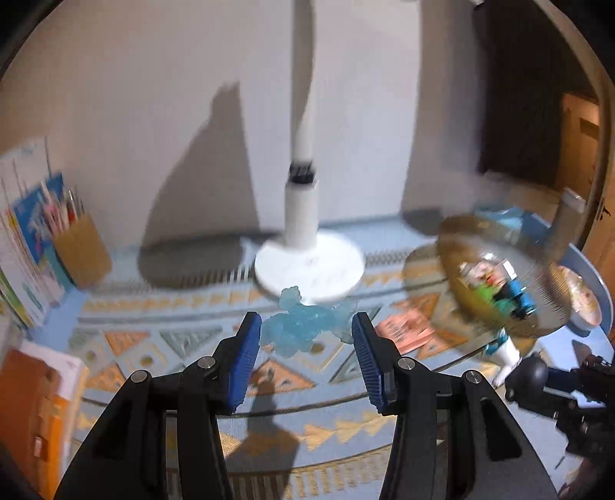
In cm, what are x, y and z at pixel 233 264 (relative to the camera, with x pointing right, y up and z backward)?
(-10.9, -1.0, -35.2)

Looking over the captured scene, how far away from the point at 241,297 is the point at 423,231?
359 mm

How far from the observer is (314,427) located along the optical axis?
0.168m

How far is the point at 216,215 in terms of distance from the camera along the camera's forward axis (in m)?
0.378

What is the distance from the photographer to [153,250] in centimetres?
37.3

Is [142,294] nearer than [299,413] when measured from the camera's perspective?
No

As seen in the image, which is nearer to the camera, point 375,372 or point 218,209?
point 375,372

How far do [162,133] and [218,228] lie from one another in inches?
7.58

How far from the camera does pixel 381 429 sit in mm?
163

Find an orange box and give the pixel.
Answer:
(27,408)

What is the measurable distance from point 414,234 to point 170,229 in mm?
456

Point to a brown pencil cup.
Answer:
(83,254)

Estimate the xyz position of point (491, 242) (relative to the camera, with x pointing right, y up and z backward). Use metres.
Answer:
(0.362, 0.029, -0.354)

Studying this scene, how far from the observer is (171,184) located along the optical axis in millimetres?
328

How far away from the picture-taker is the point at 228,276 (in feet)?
1.075

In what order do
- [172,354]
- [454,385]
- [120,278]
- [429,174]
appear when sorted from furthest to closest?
[429,174]
[120,278]
[172,354]
[454,385]

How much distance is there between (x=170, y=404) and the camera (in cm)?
6.5

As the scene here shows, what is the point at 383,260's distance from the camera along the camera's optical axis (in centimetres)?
36.1

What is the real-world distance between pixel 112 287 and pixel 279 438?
1.139 feet
